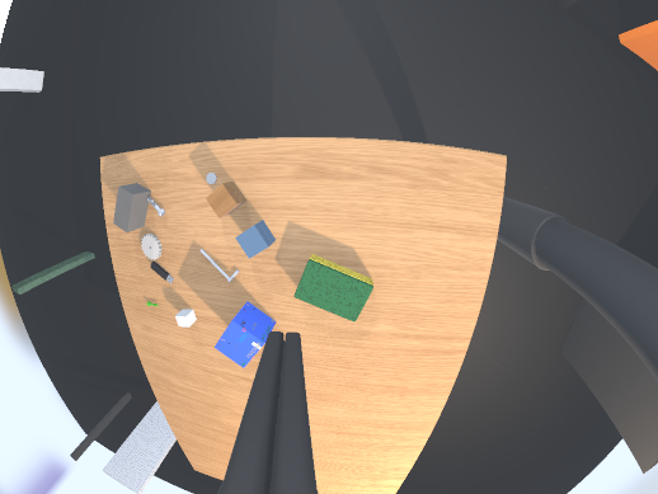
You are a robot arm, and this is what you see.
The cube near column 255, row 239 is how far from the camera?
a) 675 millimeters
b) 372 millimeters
b
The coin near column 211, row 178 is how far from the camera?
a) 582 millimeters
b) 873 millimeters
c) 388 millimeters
c
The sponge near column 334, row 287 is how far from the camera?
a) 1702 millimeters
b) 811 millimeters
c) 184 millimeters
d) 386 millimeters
d
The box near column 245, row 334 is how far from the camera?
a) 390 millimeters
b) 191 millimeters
a
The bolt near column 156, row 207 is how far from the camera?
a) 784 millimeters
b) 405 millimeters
b
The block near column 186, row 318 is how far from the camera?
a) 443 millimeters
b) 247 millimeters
a
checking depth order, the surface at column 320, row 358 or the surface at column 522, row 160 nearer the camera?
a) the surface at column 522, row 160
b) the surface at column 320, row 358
b
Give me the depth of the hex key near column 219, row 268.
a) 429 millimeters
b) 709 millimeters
a
